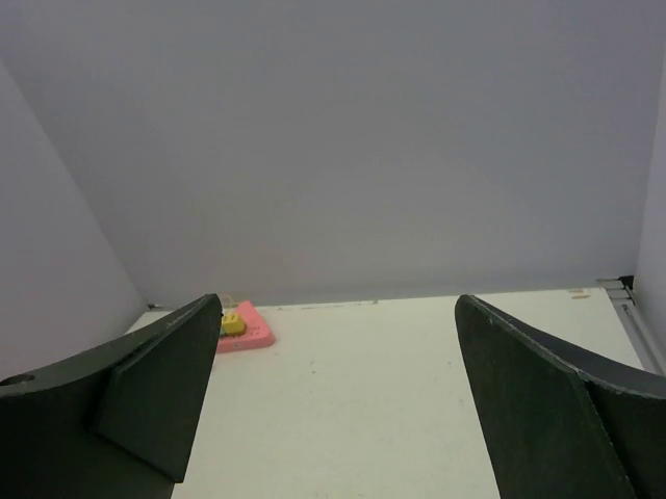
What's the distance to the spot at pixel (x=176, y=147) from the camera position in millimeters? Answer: 850 millimetres from the camera.
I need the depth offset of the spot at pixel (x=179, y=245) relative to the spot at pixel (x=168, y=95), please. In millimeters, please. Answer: Just about 213 millimetres.
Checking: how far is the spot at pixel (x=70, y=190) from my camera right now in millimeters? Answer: I'd estimate 972 millimetres.
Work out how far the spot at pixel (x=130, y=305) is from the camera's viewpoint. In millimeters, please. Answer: That's 1113 millimetres.
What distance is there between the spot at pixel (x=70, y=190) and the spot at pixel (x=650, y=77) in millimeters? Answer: Around 1178 millimetres.
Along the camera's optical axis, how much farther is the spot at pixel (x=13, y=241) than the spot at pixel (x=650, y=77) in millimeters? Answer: About 240 millimetres.
